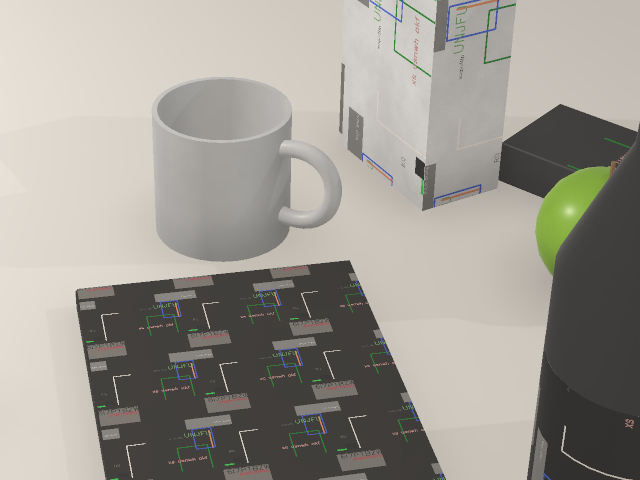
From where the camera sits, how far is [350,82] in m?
0.981

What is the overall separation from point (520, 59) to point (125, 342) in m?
0.442

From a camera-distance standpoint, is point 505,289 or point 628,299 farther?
point 505,289

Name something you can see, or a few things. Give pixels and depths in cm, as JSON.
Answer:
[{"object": "mug", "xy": [230, 177], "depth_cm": 86.5}]

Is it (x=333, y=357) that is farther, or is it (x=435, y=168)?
(x=435, y=168)

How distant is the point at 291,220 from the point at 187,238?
60mm

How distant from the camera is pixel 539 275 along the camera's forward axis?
2.925 feet

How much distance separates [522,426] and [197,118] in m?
0.282

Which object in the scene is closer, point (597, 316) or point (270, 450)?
point (597, 316)

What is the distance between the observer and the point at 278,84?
3.553ft

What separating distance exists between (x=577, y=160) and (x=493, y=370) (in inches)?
7.44

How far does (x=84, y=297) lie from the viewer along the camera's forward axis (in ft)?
2.755

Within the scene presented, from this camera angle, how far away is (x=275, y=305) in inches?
33.00

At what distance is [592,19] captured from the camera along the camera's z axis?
3.894 feet

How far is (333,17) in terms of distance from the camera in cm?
117.8

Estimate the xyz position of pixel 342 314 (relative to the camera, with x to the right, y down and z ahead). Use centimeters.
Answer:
(1.2, 4.0, 83.3)

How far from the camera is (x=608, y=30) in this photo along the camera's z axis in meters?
1.171

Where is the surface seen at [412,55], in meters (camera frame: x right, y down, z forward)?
(0.054, -0.107, 0.909)
